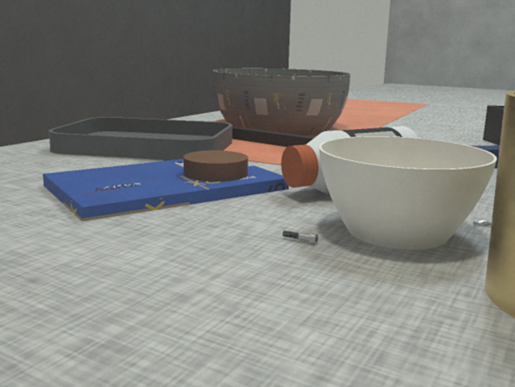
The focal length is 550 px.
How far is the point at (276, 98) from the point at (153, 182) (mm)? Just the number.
273
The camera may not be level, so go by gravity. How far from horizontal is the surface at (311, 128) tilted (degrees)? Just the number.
53
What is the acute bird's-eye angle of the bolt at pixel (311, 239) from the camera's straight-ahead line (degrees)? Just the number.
64
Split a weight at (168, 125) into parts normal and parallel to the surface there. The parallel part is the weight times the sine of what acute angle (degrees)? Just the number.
90
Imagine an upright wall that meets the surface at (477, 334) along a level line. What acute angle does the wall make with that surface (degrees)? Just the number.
90
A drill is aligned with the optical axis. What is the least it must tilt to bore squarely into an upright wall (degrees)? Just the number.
15
